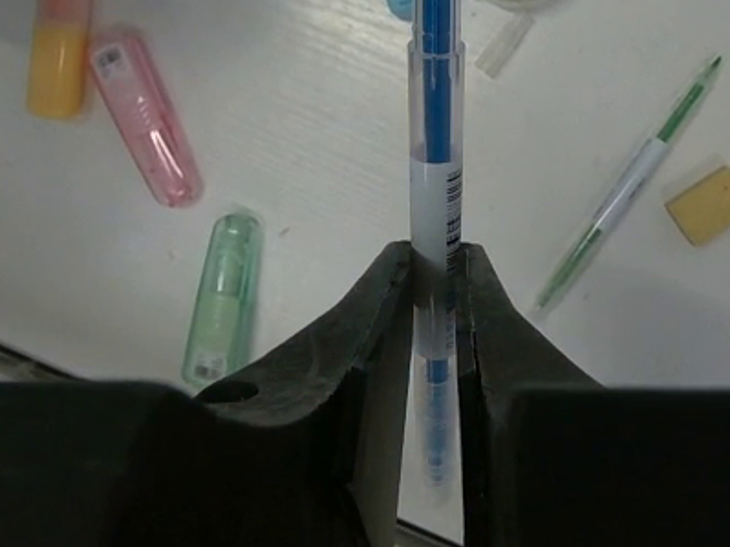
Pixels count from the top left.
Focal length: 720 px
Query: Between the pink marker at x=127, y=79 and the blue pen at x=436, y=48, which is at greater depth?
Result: The pink marker lies farther out.
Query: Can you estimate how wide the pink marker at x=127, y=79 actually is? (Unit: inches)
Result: Probably around 1.0 in.
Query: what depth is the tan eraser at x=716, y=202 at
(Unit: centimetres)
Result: Roughly 31.5 cm.
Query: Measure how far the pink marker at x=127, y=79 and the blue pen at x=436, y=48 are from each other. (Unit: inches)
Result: Estimated: 10.3 in.
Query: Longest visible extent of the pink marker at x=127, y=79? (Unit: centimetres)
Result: Roughly 8.9 cm.
